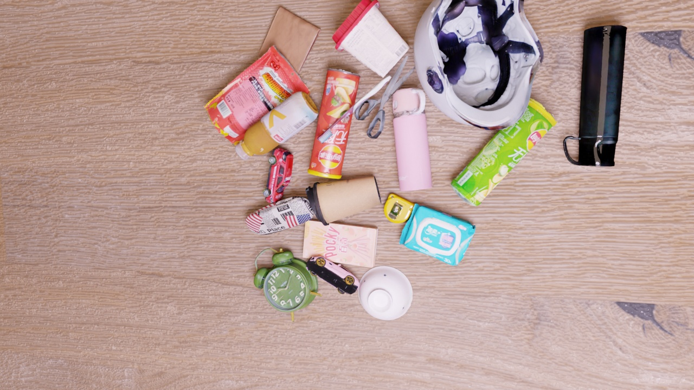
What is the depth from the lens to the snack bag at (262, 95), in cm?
105.6
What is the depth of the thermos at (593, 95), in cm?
89.3
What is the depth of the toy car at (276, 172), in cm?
106.6
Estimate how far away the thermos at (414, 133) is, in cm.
97.4
